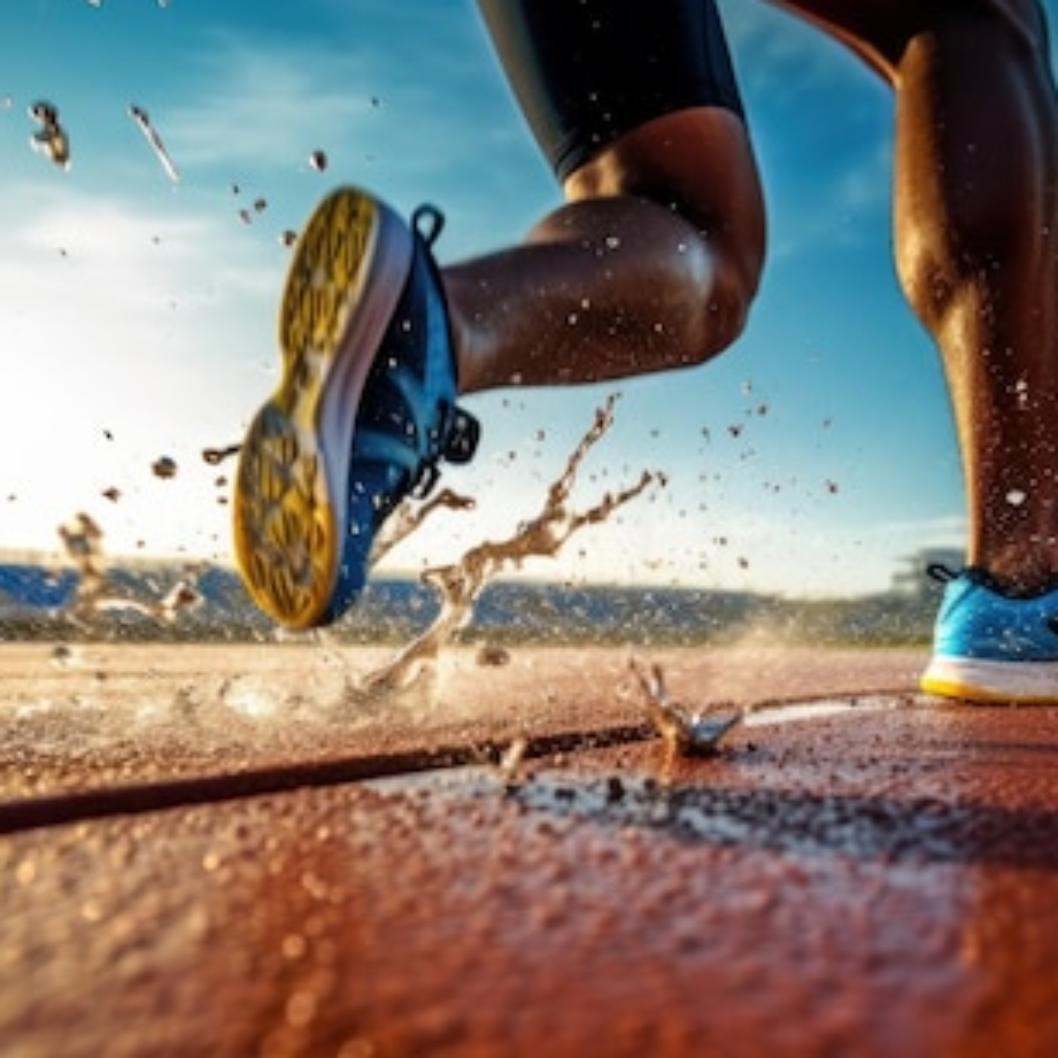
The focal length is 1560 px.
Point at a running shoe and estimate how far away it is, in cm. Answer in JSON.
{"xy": [346, 408], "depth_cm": 98.0}
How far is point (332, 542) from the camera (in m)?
0.97
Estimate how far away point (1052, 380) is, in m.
1.34
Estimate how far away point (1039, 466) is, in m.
1.32
